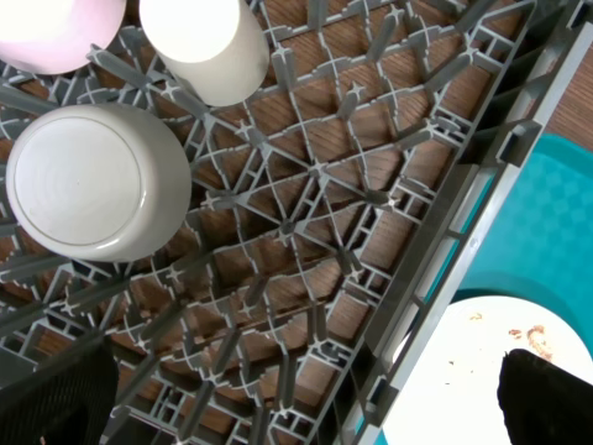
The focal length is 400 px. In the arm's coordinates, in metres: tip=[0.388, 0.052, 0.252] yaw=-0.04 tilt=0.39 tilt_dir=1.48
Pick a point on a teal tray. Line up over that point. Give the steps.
Teal tray: at (573, 255)
Going straight down, the gripper lands at: (301, 242)
Offset right in the picture ≈ 0.241 m
Offset up in the picture ≈ -0.009 m
Picture right, in the arm's axes = (cos(yaw), sin(yaw)) = (cos(-0.04), sin(-0.04)) = (0.999, -0.040)
Picture up, in the arm's axes = (-sin(yaw), cos(yaw)) = (0.040, 0.999)
Move = offset right · picture right + offset up · picture up = 0.241 · (0.999, -0.040) + (-0.009) · (0.040, 0.999) = (0.240, -0.019) m
Goal = tip + move = (0.388, 0.052) + (0.240, -0.019) = (0.628, 0.033) m
Distance to move = √(0.240² + (-0.019)²) = 0.241 m
Lined up before moving (within 0.02 m)? 0.241 ≥ 0.02, so no
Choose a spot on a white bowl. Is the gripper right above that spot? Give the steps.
White bowl: at (99, 171)
Going straight down, the gripper lands at: (301, 242)
Offset right in the picture ≈ -0.128 m
Offset up in the picture ≈ 0.054 m
Picture right, in the arm's axes = (cos(yaw), sin(yaw)) = (cos(-0.04), sin(-0.04)) = (0.999, -0.040)
Picture up, in the arm's axes = (-sin(yaw), cos(yaw)) = (0.040, 0.999)
Move = offset right · picture right + offset up · picture up = -0.128 · (0.999, -0.040) + 0.054 · (0.040, 0.999) = (-0.126, 0.059) m
Goal = tip + move = (0.388, 0.052) + (-0.126, 0.059) = (0.262, 0.111) m
Distance to move = √((-0.126)² + 0.059²) = 0.139 m
Lined up (within 0.02 m)? 0.139 ≥ 0.02, so no
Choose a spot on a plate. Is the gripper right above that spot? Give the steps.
Plate: at (445, 409)
Going straight down, the gripper lands at: (301, 242)
Offset right in the picture ≈ 0.129 m
Offset up in the picture ≈ -0.148 m
Picture right, in the arm's axes = (cos(yaw), sin(yaw)) = (cos(-0.04), sin(-0.04)) = (0.999, -0.040)
Picture up, in the arm's axes = (-sin(yaw), cos(yaw)) = (0.040, 0.999)
Move = offset right · picture right + offset up · picture up = 0.129 · (0.999, -0.040) + (-0.148) · (0.040, 0.999) = (0.123, -0.153) m
Goal = tip + move = (0.388, 0.052) + (0.123, -0.153) = (0.511, -0.101) m
Distance to move = √(0.123² + (-0.153)²) = 0.196 m
Lined up (within 0.02 m)? 0.196 ≥ 0.02, so no
